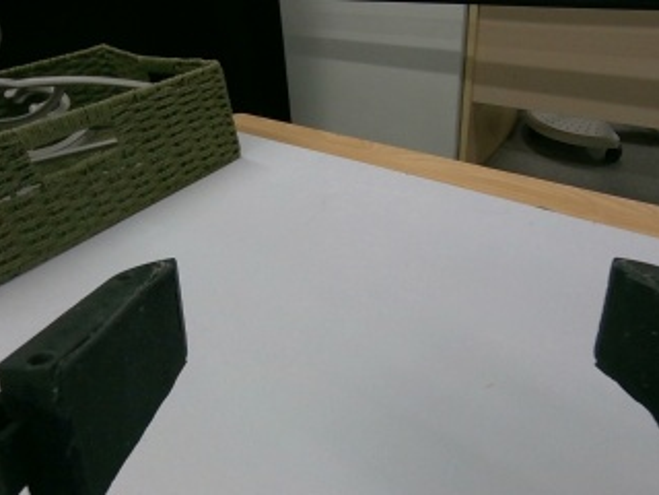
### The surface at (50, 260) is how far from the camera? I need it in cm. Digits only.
43.2

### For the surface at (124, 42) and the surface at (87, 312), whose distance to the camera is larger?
surface at (124, 42)

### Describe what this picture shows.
A gripper's two dark fingers reach over a white surface with a light brown edge, with a green woven basket holding pale, curved items at the left.

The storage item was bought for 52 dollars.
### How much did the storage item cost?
52 dollars

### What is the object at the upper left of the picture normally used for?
Holding and storing items

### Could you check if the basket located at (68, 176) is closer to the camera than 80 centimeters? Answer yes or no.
yes

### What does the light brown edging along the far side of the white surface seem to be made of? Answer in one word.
Wood

